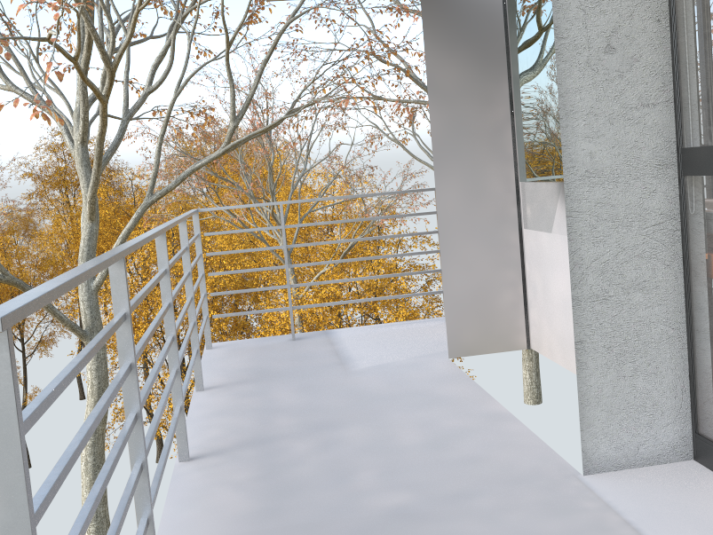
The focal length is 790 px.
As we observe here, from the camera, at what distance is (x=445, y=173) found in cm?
437

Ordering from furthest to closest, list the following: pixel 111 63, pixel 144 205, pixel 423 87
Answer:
pixel 423 87, pixel 144 205, pixel 111 63

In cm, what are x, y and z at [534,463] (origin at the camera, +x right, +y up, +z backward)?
(64, -70, -286)

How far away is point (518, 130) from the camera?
147 inches

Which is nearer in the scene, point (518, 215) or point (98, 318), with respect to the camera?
point (518, 215)

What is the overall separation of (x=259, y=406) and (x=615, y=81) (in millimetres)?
2264

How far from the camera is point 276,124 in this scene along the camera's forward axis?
55.0 feet

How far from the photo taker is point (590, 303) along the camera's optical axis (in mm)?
2653

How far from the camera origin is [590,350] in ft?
8.76

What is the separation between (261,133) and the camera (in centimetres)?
1656

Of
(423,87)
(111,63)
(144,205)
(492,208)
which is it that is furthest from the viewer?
(423,87)

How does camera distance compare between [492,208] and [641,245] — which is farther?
[492,208]

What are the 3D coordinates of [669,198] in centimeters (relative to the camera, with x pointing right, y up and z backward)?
(106, 23, -265)

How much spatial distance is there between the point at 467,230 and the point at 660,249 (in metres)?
1.81

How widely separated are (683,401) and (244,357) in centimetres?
291

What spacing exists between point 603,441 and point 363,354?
7.28ft

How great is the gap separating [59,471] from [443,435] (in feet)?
7.01

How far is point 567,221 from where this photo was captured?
2612 millimetres

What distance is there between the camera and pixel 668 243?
267cm

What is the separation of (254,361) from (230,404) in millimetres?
888

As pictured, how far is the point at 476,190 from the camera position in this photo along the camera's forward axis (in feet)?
14.5

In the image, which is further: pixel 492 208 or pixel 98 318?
pixel 98 318

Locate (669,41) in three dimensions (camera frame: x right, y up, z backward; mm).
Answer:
(1046, 755, -2593)
